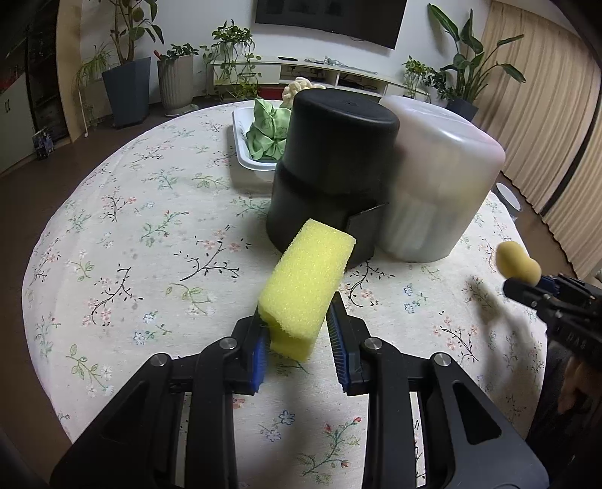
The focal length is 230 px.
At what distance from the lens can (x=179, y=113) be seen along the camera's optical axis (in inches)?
55.19

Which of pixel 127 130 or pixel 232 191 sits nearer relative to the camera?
pixel 232 191

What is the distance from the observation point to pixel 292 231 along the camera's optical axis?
0.16 m

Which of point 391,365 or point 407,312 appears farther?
point 407,312

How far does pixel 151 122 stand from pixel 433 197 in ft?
6.41

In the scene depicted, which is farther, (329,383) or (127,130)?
(127,130)

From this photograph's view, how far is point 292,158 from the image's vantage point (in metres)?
0.14

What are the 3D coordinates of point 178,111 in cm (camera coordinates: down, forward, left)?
(-98.0, 139.6, 91.5)

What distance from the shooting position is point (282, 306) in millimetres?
83

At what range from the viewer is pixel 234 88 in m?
1.38

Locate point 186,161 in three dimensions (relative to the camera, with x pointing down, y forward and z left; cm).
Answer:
(-9.5, 24.6, 13.6)

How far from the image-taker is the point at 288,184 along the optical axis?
145mm

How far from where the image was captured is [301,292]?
3.40 inches

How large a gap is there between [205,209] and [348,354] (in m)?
0.18

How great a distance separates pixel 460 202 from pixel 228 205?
0.20m

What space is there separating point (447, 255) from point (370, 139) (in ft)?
0.55

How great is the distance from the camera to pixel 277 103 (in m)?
0.43

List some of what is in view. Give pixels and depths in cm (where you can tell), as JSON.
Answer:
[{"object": "round floral tabletop", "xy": [124, 241], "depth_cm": 16.1}, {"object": "tan rounded sponge", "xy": [517, 261]}, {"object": "green cloth", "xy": [269, 134], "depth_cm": 23.0}, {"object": "yellow block sponge", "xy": [307, 278], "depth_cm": 9.0}]
